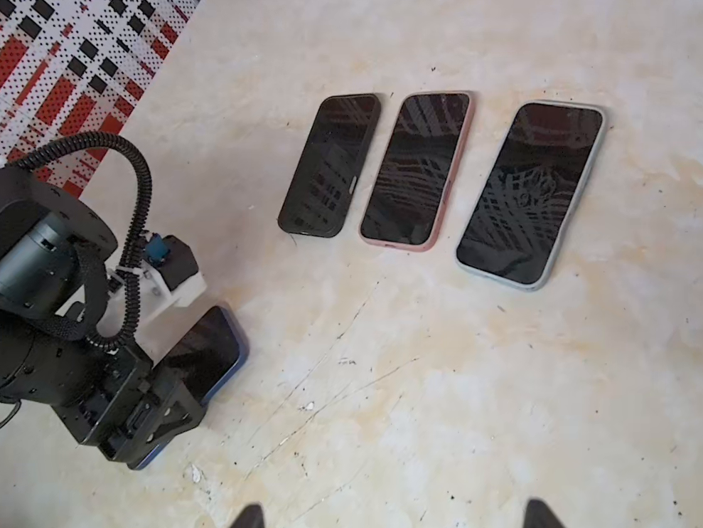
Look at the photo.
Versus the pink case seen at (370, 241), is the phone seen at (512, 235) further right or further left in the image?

right

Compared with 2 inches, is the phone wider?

yes

